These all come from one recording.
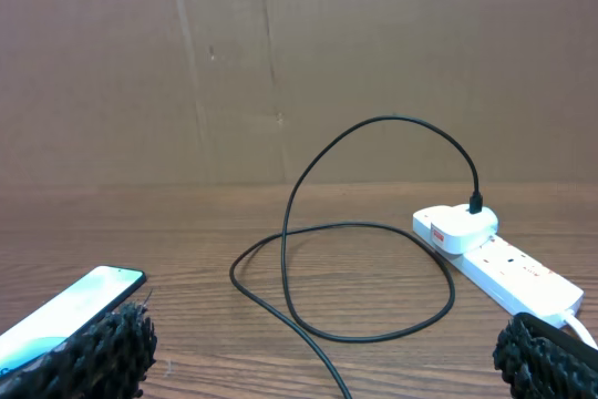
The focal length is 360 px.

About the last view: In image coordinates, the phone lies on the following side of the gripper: left.
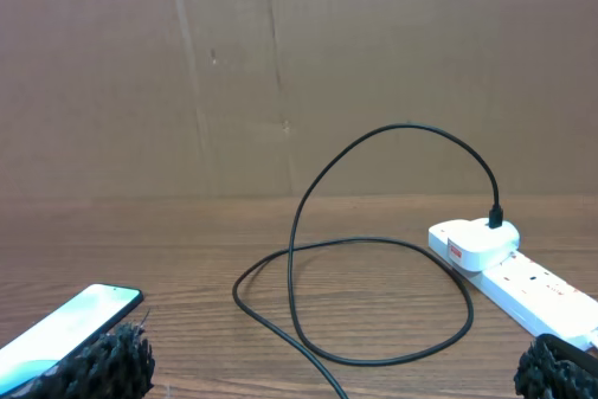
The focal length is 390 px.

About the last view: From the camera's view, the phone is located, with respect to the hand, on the left.
